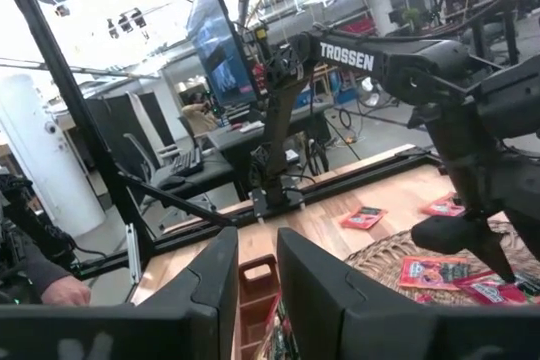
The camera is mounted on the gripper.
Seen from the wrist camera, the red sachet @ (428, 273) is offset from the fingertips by 263 millimetres right.
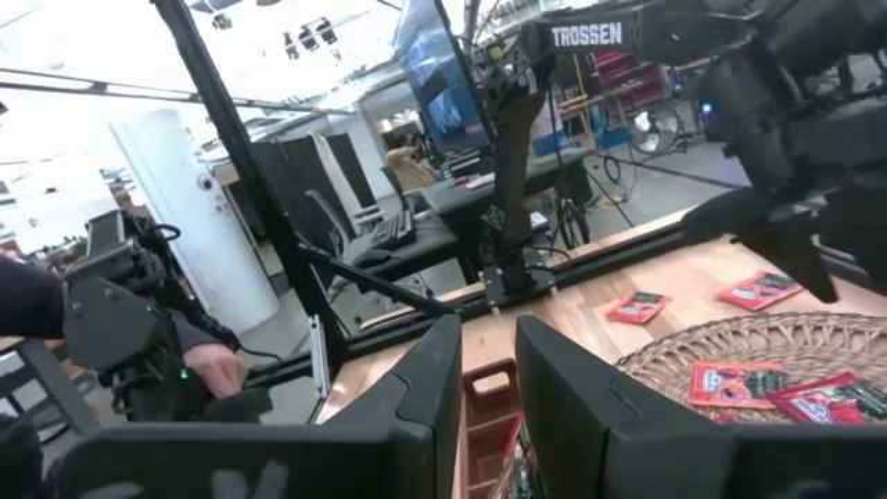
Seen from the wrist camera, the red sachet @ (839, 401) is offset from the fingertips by 320 millimetres right.
